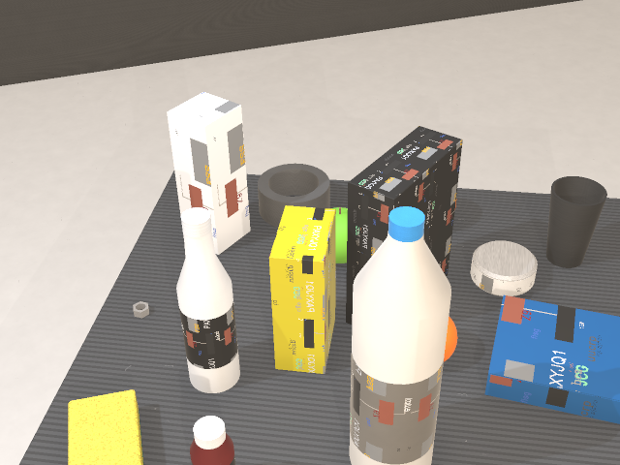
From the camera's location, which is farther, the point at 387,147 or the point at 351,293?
the point at 387,147

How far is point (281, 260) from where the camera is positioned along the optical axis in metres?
0.859

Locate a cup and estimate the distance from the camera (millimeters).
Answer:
(573, 219), 1049 millimeters

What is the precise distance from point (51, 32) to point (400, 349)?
128.52 inches

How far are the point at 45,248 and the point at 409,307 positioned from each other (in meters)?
2.184

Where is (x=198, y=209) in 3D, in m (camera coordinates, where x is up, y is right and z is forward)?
(0.023, -0.115, 0.827)

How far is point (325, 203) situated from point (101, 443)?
508mm

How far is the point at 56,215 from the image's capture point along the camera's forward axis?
2.798 m

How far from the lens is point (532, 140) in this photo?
3.162 m

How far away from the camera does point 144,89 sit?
11.733ft

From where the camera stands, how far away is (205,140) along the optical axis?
1030 millimetres

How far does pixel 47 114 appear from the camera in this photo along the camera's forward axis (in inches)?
133.79

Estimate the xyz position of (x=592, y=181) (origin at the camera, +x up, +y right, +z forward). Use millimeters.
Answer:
(68, 379, 1077)

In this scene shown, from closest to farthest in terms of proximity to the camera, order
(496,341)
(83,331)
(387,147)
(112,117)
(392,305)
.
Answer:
1. (392,305)
2. (496,341)
3. (83,331)
4. (387,147)
5. (112,117)

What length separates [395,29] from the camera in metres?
4.083

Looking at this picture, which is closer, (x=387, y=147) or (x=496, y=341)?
(x=496, y=341)

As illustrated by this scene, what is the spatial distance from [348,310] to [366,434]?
242 mm

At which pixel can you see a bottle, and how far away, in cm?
(206, 308), 85.4 cm

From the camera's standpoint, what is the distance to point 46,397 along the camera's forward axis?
2122mm
